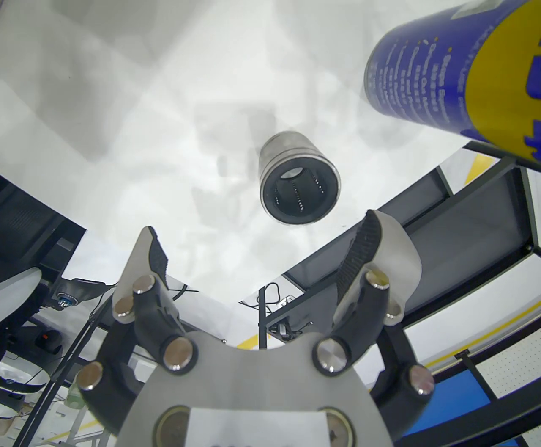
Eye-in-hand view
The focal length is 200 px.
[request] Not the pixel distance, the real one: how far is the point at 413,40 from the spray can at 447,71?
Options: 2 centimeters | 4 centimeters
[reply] 4 centimeters
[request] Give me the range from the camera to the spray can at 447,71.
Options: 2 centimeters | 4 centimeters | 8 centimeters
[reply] 8 centimeters
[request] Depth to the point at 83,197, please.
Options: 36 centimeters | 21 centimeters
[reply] 21 centimeters
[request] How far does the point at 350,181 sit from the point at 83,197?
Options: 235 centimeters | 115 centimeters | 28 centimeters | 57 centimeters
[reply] 28 centimeters
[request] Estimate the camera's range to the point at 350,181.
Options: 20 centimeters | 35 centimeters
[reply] 20 centimeters
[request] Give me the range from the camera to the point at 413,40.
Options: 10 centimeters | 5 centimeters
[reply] 10 centimeters
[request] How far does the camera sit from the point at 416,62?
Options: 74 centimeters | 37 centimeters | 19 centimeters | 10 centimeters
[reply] 10 centimeters
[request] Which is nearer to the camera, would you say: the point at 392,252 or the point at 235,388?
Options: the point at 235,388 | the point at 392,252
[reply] the point at 235,388
